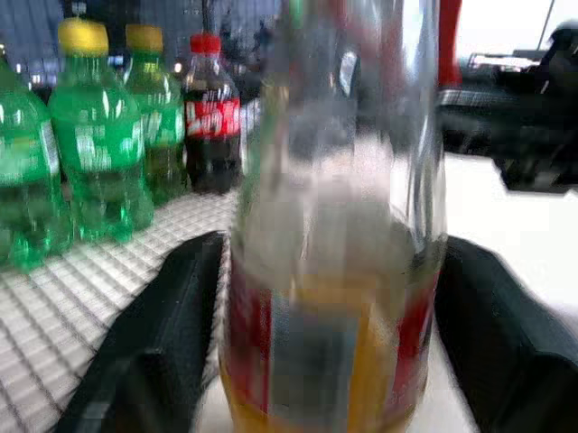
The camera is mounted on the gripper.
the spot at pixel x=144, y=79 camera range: 323 millimetres
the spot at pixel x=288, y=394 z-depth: 71 millimetres
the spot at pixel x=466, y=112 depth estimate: 113 millimetres
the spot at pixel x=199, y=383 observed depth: 73 millimetres
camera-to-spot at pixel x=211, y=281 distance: 83 millimetres
